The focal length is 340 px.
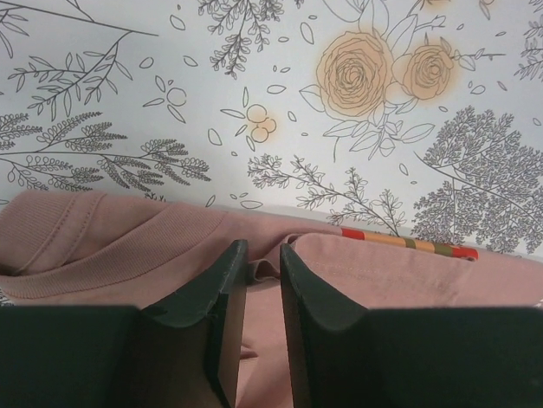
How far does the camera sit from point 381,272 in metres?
0.192

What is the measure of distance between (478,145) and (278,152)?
11.9cm

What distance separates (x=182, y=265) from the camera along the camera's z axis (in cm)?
16.0

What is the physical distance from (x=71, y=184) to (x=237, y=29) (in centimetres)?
10.1

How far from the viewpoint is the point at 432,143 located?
7.43 inches

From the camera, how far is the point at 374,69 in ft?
0.545

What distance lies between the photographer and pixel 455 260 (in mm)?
198

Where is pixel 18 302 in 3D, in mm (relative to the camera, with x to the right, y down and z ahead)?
(-108, 42, 141)

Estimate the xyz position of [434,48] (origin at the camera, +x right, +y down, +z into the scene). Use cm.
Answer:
(8.1, -7.7, 17.0)

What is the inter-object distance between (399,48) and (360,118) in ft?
0.122

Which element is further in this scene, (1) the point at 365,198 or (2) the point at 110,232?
(1) the point at 365,198

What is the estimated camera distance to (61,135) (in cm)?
14.3

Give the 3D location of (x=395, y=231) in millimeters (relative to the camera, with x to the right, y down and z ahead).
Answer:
(74, 17, 203)

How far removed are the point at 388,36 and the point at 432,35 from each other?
0.024 meters

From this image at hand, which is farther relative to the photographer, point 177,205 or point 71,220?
point 177,205

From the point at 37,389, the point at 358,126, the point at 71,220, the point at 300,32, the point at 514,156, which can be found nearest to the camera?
the point at 37,389

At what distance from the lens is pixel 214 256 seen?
166mm

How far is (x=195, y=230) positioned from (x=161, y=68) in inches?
2.86

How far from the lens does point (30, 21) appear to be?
12.7cm

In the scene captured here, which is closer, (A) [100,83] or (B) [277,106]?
(A) [100,83]

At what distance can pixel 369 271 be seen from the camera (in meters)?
0.190

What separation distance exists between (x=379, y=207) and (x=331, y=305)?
12.7 centimetres

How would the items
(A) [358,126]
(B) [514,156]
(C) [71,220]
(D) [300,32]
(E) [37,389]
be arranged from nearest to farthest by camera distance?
(E) [37,389]
(C) [71,220]
(D) [300,32]
(A) [358,126]
(B) [514,156]
